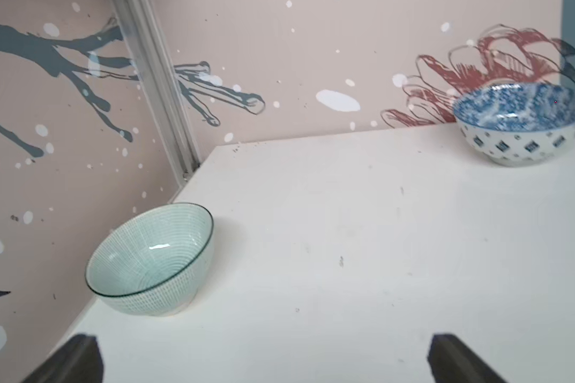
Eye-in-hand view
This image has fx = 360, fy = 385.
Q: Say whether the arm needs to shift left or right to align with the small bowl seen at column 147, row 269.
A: Left
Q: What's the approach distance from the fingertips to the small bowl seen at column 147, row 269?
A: Around 0.196 metres
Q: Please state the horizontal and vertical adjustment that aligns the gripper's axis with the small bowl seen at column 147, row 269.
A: Left by 0.115 metres, then down by 0.168 metres
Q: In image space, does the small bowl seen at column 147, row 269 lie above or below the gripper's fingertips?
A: Above
